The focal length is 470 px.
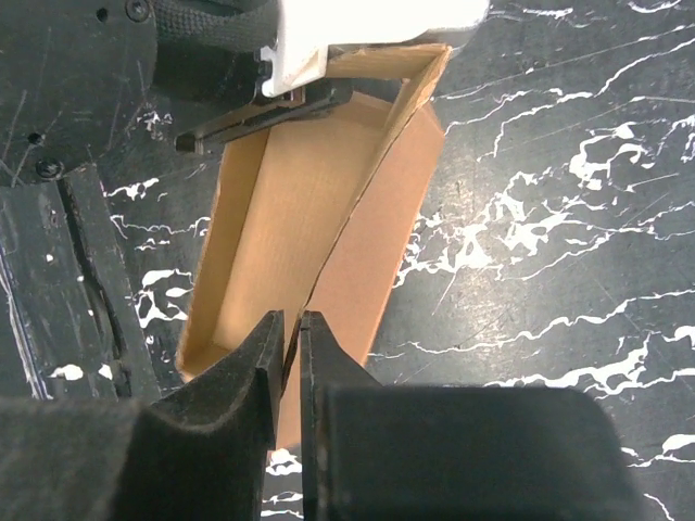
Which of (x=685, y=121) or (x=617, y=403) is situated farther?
(x=617, y=403)

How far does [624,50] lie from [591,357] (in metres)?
0.185

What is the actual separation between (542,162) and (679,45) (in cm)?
9.6

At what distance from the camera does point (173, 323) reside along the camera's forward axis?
0.335 meters

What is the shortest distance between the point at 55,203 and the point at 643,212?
0.400 meters

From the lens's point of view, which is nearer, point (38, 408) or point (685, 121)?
point (38, 408)

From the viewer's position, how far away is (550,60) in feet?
0.951

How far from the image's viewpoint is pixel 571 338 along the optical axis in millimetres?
306

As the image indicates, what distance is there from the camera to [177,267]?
1.085 ft

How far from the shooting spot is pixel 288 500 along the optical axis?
340 millimetres

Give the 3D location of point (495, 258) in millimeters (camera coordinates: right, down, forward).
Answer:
(93, -1, 306)

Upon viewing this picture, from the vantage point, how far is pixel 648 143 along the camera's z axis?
0.948 ft

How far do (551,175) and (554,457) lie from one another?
294 mm

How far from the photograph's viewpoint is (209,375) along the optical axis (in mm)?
89

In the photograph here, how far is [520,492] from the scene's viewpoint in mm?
30

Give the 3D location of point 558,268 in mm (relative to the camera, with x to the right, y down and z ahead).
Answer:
(131, 5, 302)

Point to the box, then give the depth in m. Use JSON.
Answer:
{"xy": [290, 217], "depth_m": 0.259}
